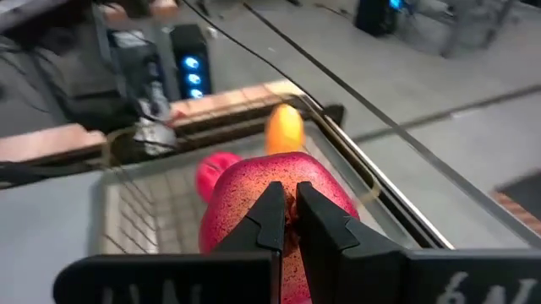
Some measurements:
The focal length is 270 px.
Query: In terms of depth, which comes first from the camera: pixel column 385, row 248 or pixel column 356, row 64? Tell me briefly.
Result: Looks like pixel column 385, row 248.
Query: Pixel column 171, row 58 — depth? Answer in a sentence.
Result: I'd estimate 1.50 m.
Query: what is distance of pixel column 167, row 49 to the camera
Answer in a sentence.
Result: That's 1.44 m.
